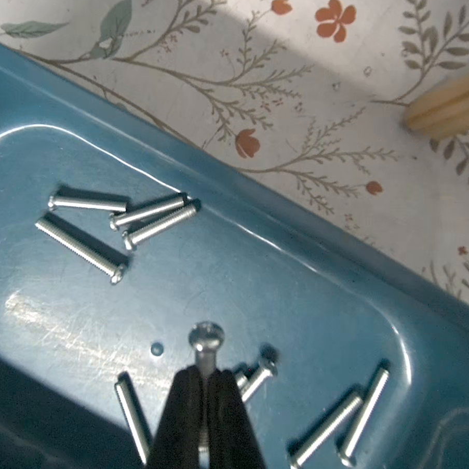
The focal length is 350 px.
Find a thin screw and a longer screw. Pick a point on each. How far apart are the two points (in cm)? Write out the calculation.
Thin screw: at (115, 270), depth ≈ 15.0 cm
Longer screw: at (121, 220), depth ≈ 15.1 cm
Difference in the image plane ≈ 2.0 cm
Depth difference = 15.1 - 15.0 = 0.1 cm
Total distance = √(difference in the image plane² + depth difference²) = √(2.0² + 0.1²) = 2.0 cm
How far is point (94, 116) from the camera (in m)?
0.088
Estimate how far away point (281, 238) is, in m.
0.151
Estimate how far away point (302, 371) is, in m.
0.159
